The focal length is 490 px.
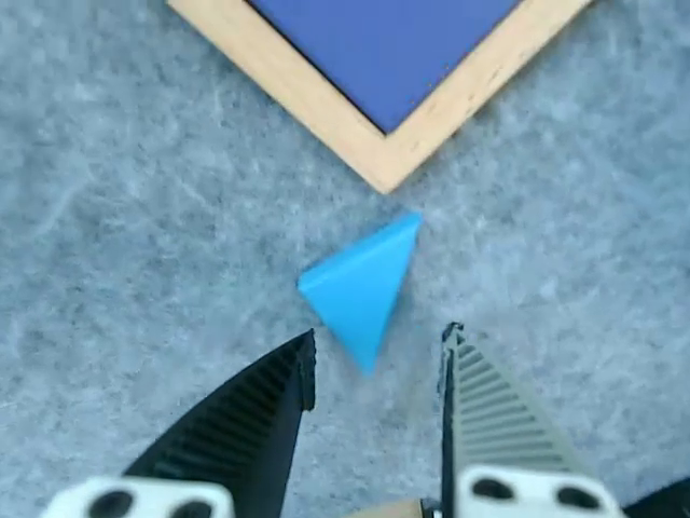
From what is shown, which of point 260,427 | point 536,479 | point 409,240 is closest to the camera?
point 536,479

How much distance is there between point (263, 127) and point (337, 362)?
0.232ft

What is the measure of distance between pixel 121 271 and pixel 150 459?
62 millimetres

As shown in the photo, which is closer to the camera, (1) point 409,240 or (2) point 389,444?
(1) point 409,240

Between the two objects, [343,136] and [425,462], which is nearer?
[343,136]

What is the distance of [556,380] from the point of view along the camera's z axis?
0.15 metres

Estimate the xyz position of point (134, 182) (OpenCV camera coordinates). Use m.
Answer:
(-0.050, -0.018, 0.116)

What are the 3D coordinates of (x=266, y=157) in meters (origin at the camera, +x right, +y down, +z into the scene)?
(-0.018, -0.024, 0.113)

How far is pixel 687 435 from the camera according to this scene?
0.16 m

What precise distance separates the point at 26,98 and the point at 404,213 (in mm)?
88

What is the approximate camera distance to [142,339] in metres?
0.14

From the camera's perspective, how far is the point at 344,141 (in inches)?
4.01

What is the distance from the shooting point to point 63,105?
0.11m

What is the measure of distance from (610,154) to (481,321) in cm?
5.3

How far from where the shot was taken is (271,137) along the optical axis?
111 mm

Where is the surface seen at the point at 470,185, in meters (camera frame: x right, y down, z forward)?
(0.030, -0.018, 0.117)

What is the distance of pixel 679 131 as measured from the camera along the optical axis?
11.0 centimetres

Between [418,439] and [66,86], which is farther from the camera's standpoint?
[418,439]

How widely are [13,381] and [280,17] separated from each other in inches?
5.20

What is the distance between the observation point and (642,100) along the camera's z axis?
0.11 metres

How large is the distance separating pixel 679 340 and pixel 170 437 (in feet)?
0.45

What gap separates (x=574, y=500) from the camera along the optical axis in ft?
0.23

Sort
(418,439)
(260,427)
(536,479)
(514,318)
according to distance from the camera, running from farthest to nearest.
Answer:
(418,439) > (514,318) > (260,427) > (536,479)
